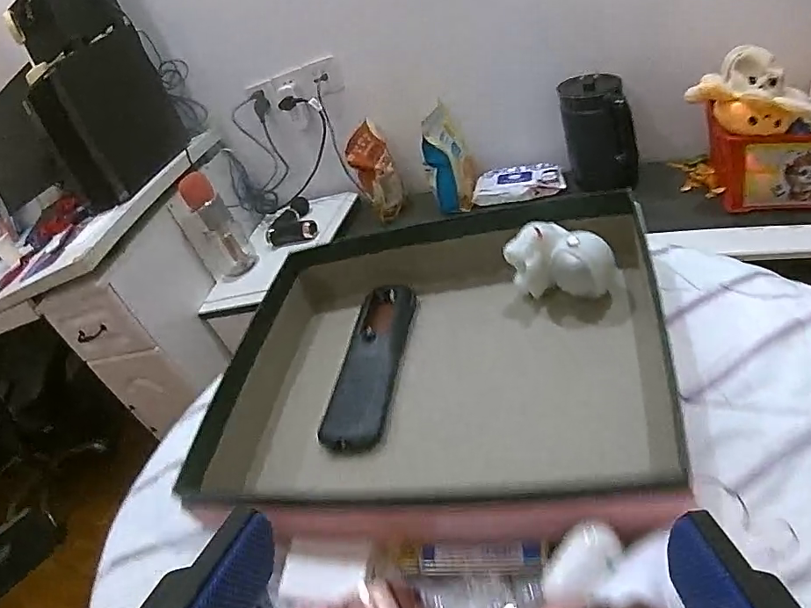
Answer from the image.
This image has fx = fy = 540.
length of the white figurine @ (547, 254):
73 mm
